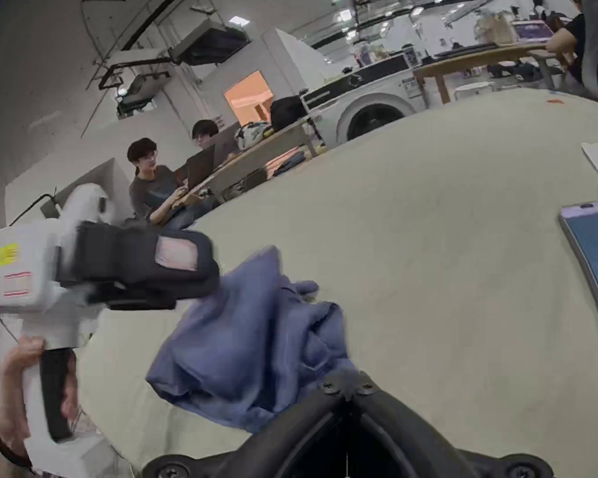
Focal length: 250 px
Measured from the camera, point x=402, y=72 is 102 centimeters away.
The distance from the camera to point x=447, y=304 is 17 centimeters.
The distance from the camera to point x=547, y=336 is 10 centimeters.
In this image, the depth of point x=537, y=115 is roughly 36 centimeters.
Point x=547, y=336 and point x=402, y=72 are 133 centimeters apart.
The camera sees point x=358, y=310 at a depth of 22 centimeters.
The picture puts point x=231, y=110 at a depth of 588 centimeters.
From the look of it, point x=516, y=323 is 12 centimeters from the camera.
